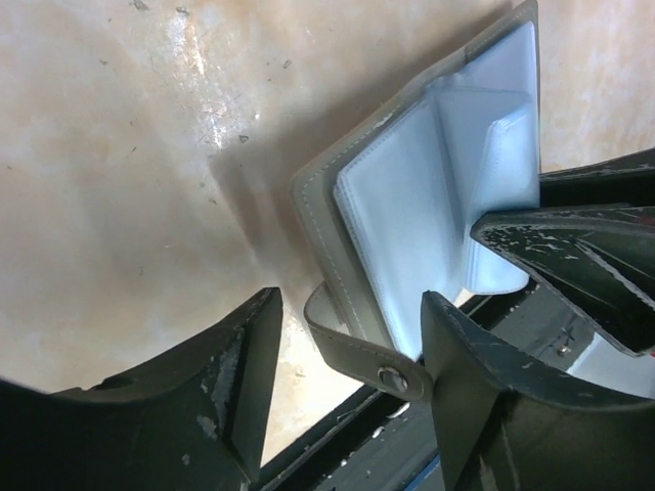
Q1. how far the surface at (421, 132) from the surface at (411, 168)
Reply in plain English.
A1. Looks like 1.2 centimetres.

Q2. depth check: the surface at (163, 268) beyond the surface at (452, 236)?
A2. no

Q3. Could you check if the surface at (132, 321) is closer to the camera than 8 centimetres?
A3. no

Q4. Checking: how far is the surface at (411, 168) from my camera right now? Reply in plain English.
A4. It's 15.1 centimetres away.

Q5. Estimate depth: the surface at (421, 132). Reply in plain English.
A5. About 14.8 centimetres from the camera.

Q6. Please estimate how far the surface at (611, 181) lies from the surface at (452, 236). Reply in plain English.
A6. My estimate is 6.0 centimetres.

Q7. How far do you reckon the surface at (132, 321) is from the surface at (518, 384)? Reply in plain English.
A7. That's roughly 11.6 centimetres.

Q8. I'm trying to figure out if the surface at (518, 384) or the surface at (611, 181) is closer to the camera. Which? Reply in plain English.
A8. The surface at (518, 384), by the look of it.

